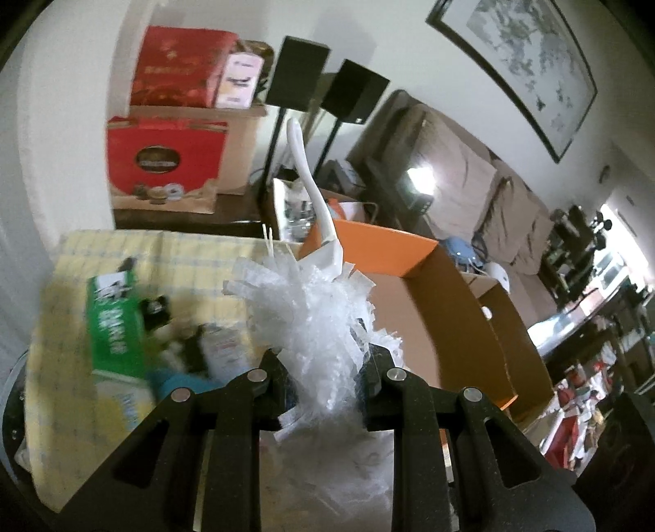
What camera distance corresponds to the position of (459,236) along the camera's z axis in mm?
1061

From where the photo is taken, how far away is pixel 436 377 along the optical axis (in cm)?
33.0

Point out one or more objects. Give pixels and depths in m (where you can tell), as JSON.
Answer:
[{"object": "duster", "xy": [315, 315]}, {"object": "checked tablecloth", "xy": [172, 262], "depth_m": 0.292}, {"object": "green carton", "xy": [113, 332], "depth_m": 0.168}]

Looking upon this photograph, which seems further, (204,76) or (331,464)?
(204,76)

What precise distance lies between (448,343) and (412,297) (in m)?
0.105

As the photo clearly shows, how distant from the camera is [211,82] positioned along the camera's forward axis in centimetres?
43.9

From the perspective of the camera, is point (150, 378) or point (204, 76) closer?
point (150, 378)

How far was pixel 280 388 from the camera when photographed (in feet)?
0.249

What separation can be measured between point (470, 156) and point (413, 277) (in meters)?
0.863

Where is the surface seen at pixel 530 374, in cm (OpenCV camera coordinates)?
(46.9, 25.0, 39.5)

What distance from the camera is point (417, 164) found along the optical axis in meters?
0.882

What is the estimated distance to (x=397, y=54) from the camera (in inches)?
30.09

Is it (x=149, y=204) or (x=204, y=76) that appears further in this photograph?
(x=149, y=204)

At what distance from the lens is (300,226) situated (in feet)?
2.105

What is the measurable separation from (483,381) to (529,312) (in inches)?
50.69

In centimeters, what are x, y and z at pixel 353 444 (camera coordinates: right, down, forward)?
(1.0, 6.3, 7.3)

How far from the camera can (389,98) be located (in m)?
0.916

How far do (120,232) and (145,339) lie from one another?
0.627 feet
